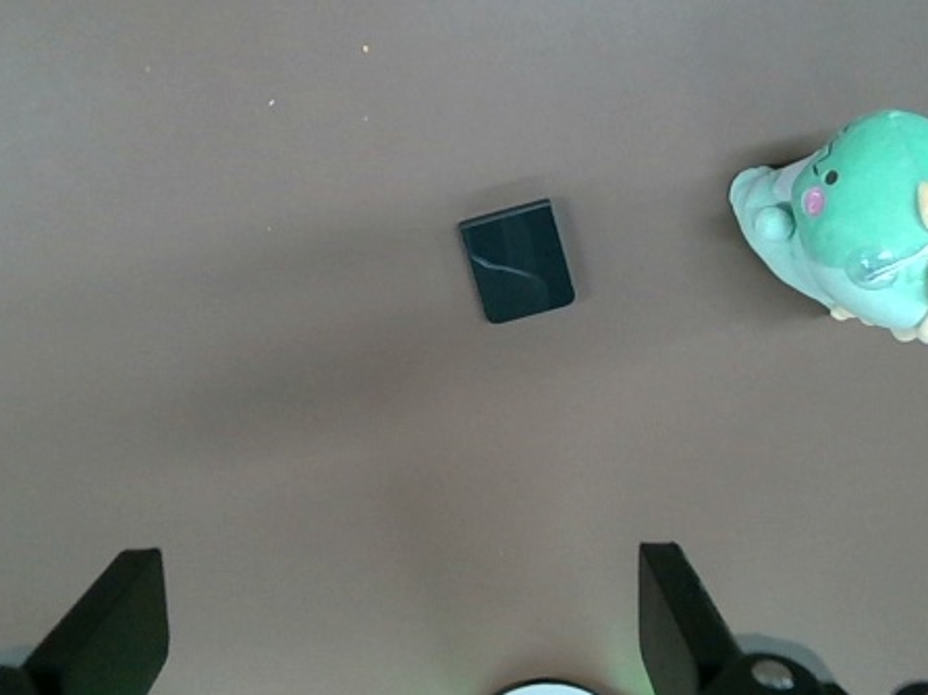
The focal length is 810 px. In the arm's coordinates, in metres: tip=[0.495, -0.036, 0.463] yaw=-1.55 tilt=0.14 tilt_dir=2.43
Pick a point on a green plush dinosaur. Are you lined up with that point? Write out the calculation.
Green plush dinosaur: at (864, 223)
Going straight down, the gripper lands at: (493, 212)
Offset right in the picture ≈ 0.207 m
Offset up in the picture ≈ 0.021 m
Picture right, in the arm's axes = (cos(yaw), sin(yaw)) = (cos(-1.55), sin(-1.55)) = (0.021, -1.000)
Picture up, in the arm's axes = (-sin(yaw), cos(yaw)) = (1.000, 0.021)
Move = offset right · picture right + offset up · picture up = 0.207 · (0.021, -1.000) + 0.021 · (1.000, 0.021) = (0.025, -0.207) m
Target = tip + move = (0.495, -0.036) + (0.025, -0.207) = (0.520, -0.243) m
Distance to move = √(0.025² + (-0.207)²) = 0.209 m
Lined up (within 0.02 m)? 0.209 ≥ 0.02, so no
